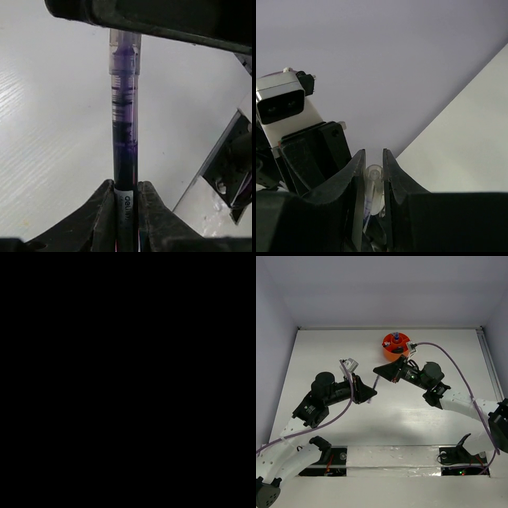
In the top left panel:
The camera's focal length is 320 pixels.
Operator: Would you say the pen located at x=123, y=115 lies more than 3 inches from where the camera is?
Options: No | Yes
Robot: Yes
Operator: From this vantage point, how far off is the spot at pixel x=77, y=29?
Options: 29.3 inches | 43.9 inches | 19.6 inches
Robot: 19.6 inches
Operator: Need to know the nearer one: the spot at pixel x=8, y=0 or the spot at pixel x=50, y=9.
Options: the spot at pixel x=8, y=0 | the spot at pixel x=50, y=9
Robot: the spot at pixel x=50, y=9
Operator: How far off is the spot at pixel x=99, y=79 from the pen located at x=123, y=115?
Options: 15.2 inches | 25.9 inches | 8.9 inches
Robot: 15.2 inches
Operator: Please give distance of the spot at pixel x=54, y=81 from the spot at pixel x=78, y=236.
Options: 9.0 inches | 24.8 inches | 14.9 inches | 5.4 inches
Robot: 14.9 inches
